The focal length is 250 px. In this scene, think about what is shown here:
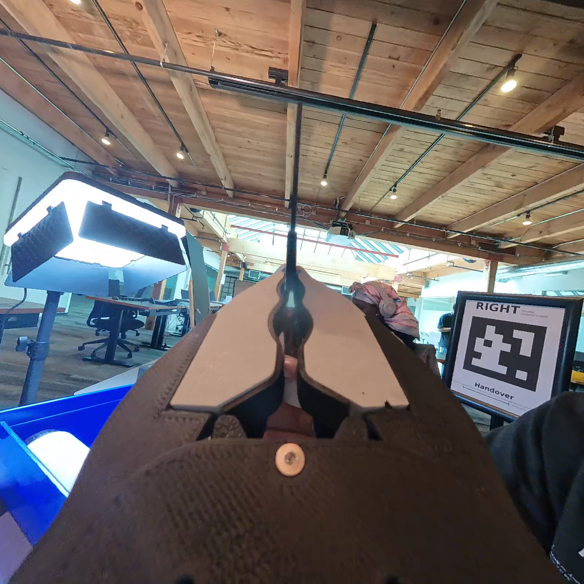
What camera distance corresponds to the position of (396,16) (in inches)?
76.76

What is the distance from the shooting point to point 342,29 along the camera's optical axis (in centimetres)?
210.1

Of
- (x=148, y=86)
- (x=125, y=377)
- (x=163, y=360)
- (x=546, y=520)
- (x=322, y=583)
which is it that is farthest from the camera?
(x=148, y=86)

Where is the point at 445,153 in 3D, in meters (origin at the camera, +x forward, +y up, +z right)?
(3.362, 1.897, 2.110)

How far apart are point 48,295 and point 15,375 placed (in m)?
2.695

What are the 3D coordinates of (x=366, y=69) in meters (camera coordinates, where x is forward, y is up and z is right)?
(2.401, 2.178, 0.732)

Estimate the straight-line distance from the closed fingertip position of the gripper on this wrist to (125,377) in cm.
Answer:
92.0

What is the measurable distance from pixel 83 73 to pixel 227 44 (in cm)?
181.5

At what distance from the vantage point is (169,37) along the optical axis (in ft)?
7.586

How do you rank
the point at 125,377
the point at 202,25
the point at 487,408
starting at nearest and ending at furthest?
the point at 487,408 < the point at 125,377 < the point at 202,25

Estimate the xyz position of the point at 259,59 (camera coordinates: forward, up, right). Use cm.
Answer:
(249.6, 236.9, -33.0)

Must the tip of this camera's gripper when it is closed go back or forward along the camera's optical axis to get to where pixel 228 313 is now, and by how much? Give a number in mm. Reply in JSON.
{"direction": "back", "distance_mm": 49}

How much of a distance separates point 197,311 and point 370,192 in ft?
14.963

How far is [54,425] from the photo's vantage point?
16.37 inches

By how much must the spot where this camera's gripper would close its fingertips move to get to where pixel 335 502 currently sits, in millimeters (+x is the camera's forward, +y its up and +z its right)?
(-100, -47, 8)

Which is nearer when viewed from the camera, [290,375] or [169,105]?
[290,375]

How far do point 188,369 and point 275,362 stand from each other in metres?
0.026

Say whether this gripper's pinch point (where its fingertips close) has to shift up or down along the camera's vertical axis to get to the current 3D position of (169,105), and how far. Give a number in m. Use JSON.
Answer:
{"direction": "up", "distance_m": 2.570}

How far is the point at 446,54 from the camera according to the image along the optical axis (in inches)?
77.03

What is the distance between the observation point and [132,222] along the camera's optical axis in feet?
1.415

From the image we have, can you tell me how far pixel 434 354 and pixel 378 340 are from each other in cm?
117.3

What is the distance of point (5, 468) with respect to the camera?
0.330m

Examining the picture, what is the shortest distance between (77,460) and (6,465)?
0.084m

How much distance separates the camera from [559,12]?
1.753 m

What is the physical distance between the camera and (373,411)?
2.48 inches

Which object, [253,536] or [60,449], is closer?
[253,536]
